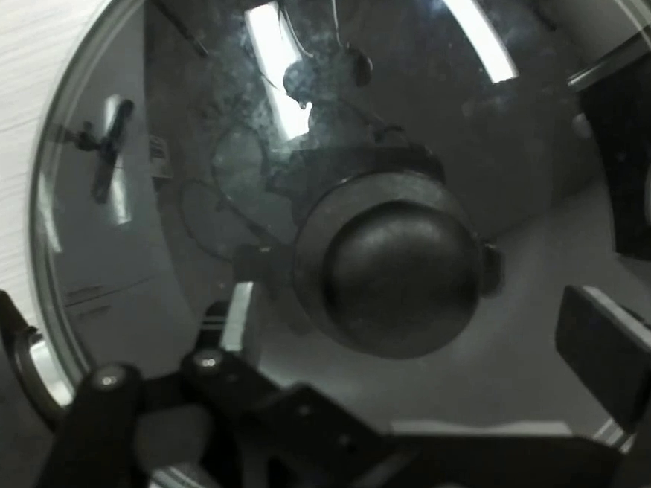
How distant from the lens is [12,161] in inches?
11.88

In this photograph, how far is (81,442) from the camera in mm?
89

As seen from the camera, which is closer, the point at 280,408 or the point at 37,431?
the point at 280,408

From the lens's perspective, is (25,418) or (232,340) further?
(25,418)

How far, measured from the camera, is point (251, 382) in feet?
0.354

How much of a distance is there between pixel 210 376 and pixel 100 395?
0.068 feet

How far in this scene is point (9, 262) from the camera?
12.34 inches

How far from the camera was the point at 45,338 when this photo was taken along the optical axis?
20.7cm

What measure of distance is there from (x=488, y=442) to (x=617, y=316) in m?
0.065

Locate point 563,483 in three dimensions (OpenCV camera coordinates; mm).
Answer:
(37, 38, 88)

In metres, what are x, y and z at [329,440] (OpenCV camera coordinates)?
(0.001, 0.031, 0.086)

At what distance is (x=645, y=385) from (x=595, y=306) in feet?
0.084

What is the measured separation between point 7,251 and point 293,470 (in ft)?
0.953

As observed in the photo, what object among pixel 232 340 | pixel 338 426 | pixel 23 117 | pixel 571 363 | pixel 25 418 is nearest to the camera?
pixel 338 426

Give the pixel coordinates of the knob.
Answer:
(401,279)

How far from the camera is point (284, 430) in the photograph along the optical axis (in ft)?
0.290

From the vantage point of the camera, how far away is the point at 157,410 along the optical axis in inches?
4.23

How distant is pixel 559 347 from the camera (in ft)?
0.538
